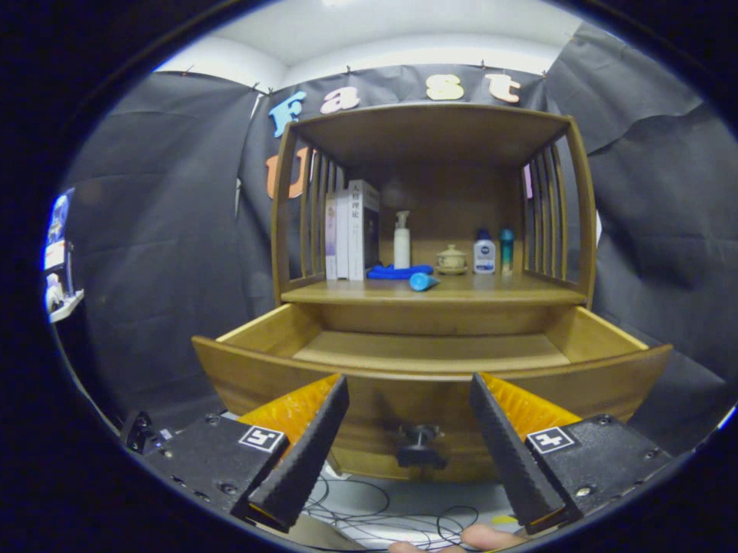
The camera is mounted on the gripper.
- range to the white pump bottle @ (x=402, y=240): 65.9 cm
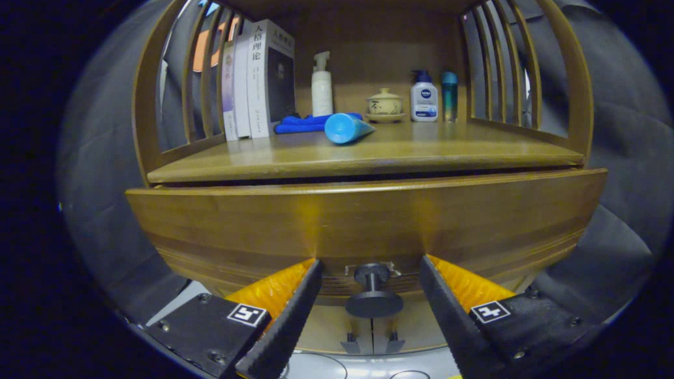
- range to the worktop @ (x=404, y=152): 15.2 cm
